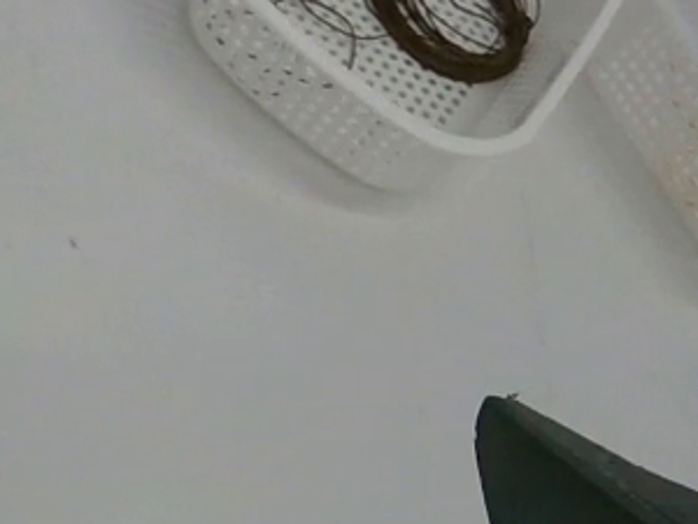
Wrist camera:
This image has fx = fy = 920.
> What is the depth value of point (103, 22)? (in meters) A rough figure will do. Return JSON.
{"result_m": 0.55}
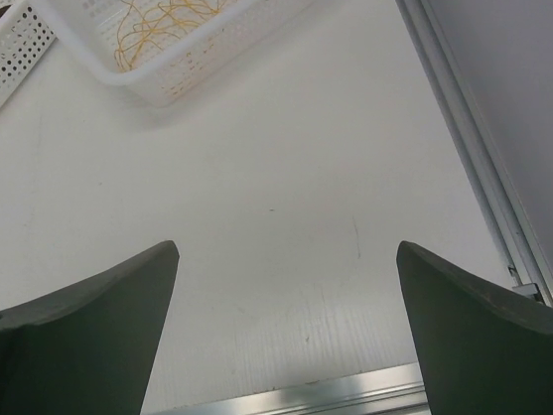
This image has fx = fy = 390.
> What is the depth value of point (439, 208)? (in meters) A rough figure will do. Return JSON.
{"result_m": 0.42}
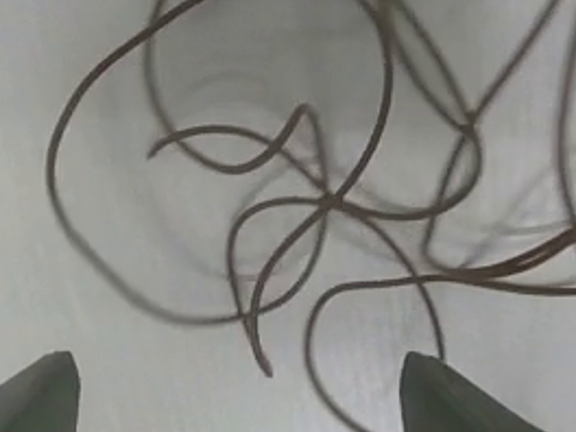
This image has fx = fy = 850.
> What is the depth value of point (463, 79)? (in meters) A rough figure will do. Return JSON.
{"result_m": 0.19}
